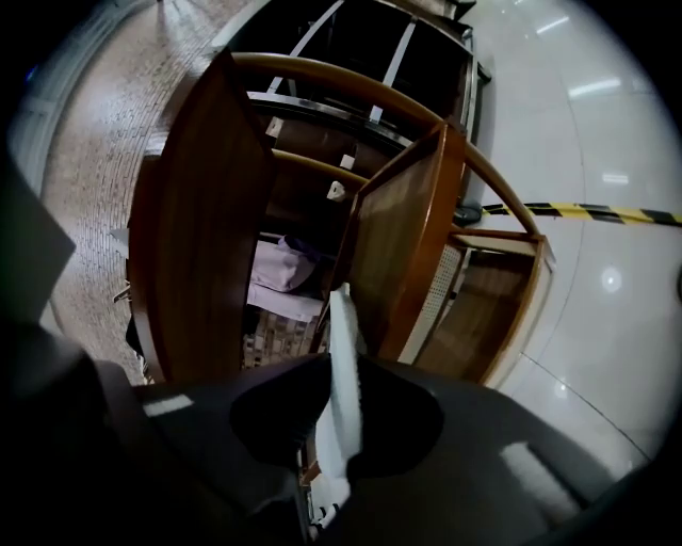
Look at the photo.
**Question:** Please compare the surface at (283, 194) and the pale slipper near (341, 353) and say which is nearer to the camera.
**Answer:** pale slipper near (341, 353)

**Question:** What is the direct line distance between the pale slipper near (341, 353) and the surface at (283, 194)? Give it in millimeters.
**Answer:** 429

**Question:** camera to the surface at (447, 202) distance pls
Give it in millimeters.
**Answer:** 99

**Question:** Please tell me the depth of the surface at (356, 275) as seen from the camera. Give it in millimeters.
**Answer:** 304

